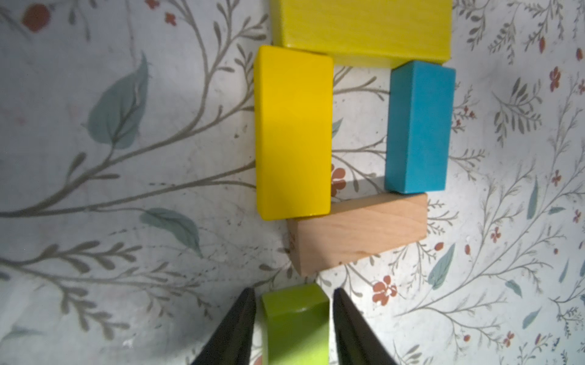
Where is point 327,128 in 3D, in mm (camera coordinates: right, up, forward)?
(14, 21, 84)

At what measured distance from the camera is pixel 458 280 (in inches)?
5.92

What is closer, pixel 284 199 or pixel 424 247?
pixel 284 199

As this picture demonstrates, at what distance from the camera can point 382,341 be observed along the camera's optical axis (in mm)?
131

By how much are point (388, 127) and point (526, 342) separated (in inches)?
10.19

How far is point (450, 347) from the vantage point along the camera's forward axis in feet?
0.513

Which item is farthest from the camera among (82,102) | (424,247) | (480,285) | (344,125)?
(480,285)

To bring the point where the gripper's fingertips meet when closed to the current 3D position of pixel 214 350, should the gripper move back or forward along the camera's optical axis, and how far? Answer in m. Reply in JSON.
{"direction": "back", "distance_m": 0.035}

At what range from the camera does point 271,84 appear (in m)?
0.074

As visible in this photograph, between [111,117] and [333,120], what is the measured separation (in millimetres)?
89

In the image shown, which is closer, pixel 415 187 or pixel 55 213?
pixel 55 213

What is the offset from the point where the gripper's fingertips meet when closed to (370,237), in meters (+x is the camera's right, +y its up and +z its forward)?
(0.038, 0.025, 0.004)

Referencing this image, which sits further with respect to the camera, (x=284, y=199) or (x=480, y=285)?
(x=480, y=285)

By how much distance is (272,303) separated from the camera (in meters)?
0.091

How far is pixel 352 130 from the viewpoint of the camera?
0.106 meters

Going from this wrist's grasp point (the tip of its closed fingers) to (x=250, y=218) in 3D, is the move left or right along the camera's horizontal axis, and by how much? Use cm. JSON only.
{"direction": "left", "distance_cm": 1.9}

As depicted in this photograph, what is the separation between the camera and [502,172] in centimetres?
15.3

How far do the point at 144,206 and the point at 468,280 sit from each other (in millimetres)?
213

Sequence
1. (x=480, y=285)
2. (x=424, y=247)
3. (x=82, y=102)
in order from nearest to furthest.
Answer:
(x=82, y=102)
(x=424, y=247)
(x=480, y=285)

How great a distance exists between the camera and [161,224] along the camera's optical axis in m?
0.081

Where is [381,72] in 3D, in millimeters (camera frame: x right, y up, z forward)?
(47, 54, 107)

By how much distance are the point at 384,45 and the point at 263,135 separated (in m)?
0.066

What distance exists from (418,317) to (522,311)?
13.5 cm

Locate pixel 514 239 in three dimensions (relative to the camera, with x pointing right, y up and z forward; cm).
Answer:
(18.3, -4.4, 16.9)

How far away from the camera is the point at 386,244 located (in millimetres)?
104

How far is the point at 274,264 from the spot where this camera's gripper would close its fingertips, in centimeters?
1.6
